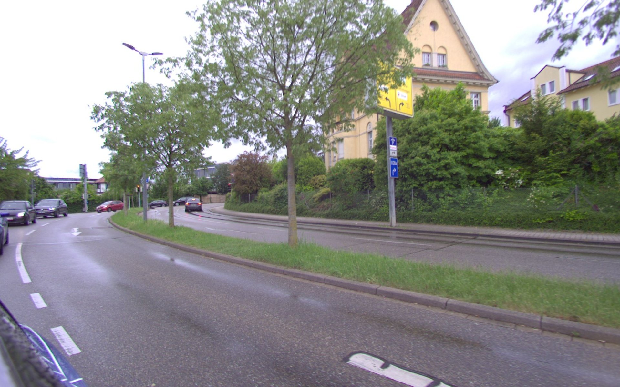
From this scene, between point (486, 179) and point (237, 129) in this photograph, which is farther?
point (486, 179)

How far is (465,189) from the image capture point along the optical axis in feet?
51.2

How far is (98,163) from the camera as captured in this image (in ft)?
91.9

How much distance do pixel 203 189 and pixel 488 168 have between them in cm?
6382

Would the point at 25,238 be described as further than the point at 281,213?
No

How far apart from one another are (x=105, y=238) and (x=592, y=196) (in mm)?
19489

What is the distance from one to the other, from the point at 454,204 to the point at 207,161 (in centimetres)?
1150

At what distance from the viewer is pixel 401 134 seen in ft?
56.9

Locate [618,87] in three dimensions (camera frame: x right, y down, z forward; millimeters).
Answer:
(3893, -1271, 4003)

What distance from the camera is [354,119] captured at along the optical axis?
7013mm

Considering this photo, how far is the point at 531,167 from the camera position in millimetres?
14834

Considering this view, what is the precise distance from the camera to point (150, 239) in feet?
37.8

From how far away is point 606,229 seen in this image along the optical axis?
11260mm

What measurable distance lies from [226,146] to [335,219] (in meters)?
13.0

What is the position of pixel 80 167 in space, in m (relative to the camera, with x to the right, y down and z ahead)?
(-36.88, -4.03, 52.94)

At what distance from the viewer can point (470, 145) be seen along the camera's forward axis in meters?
15.5

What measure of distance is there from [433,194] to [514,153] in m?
4.41

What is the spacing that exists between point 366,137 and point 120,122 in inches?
805

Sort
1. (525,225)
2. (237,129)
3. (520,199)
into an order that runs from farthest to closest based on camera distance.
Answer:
1. (520,199)
2. (525,225)
3. (237,129)

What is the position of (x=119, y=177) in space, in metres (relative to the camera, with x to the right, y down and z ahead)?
(-12.66, -0.98, 21.97)

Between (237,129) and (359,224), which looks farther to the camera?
(359,224)

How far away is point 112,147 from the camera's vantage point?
73.6 feet

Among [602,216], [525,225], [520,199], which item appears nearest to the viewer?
[602,216]
